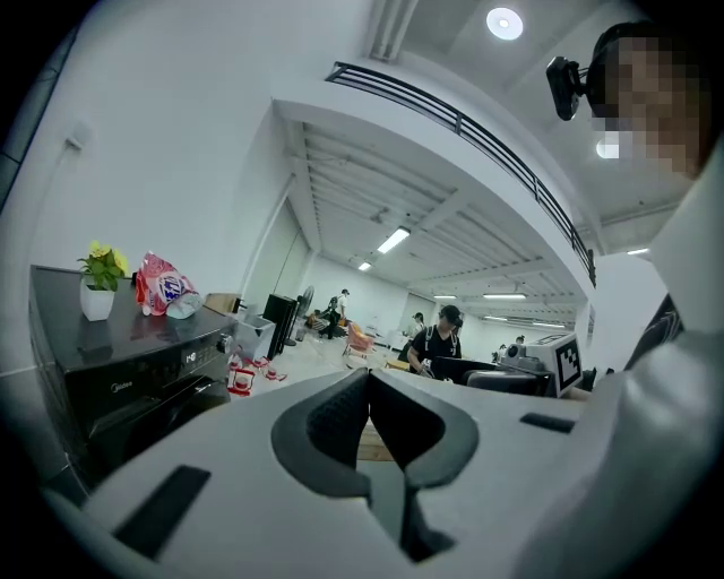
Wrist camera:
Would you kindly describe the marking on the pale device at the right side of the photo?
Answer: It has a black and white blocky square marking, like a printed tag.
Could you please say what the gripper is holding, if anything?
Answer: Nothing, it is empty.
What distance is the spot seen at (223,340) from the camera at in m? Leave out the unit.
Answer: 0.46
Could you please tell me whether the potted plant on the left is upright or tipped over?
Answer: The potted plant is standing upright.
nearer the camera? the spot at pixel (319,253) or the spot at pixel (394,156)
Answer: spot at pixel (394,156)
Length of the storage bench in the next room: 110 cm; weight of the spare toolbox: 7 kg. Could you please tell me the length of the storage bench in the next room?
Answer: 110 cm
